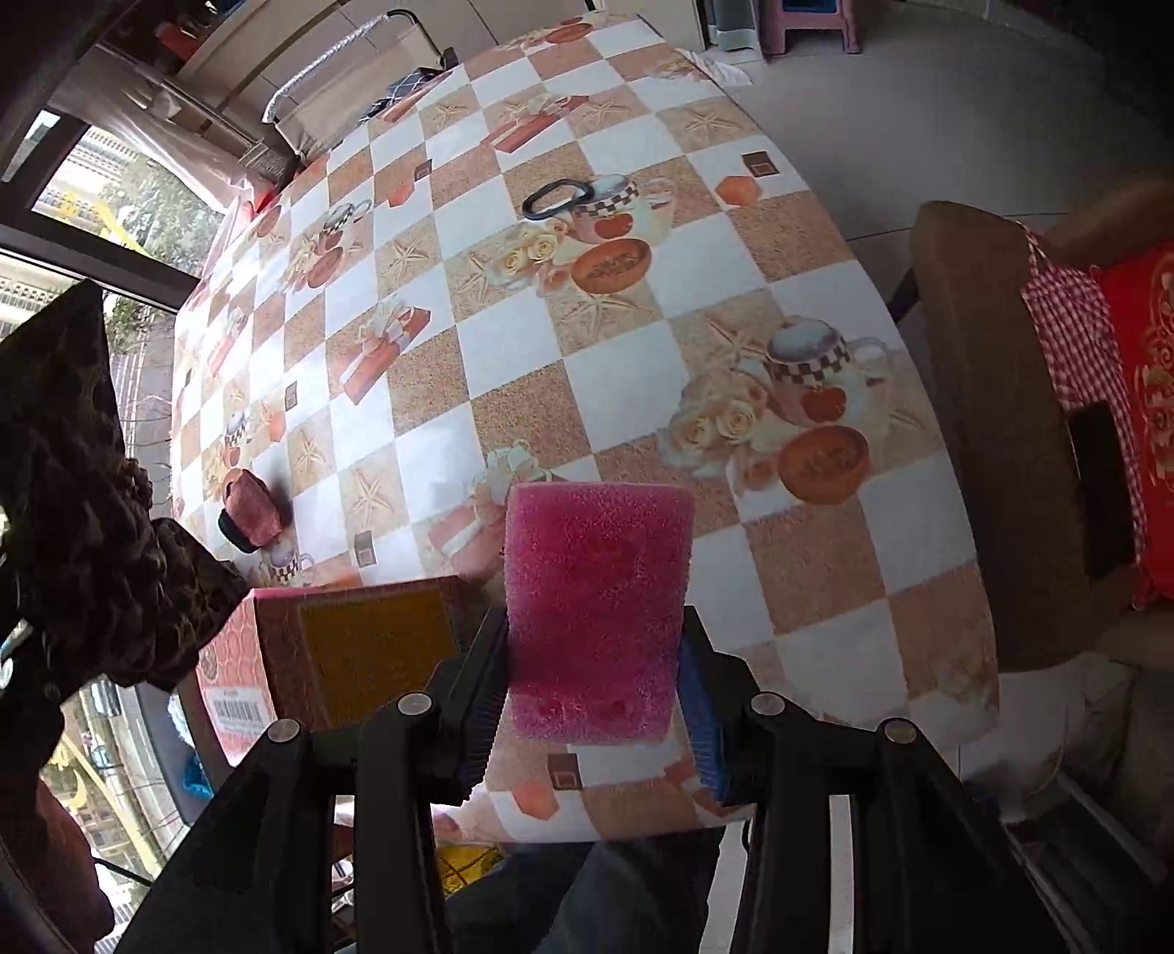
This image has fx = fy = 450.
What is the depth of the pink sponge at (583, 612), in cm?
10.9
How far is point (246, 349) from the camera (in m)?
0.378
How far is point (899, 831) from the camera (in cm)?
4.2
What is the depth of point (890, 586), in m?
0.200
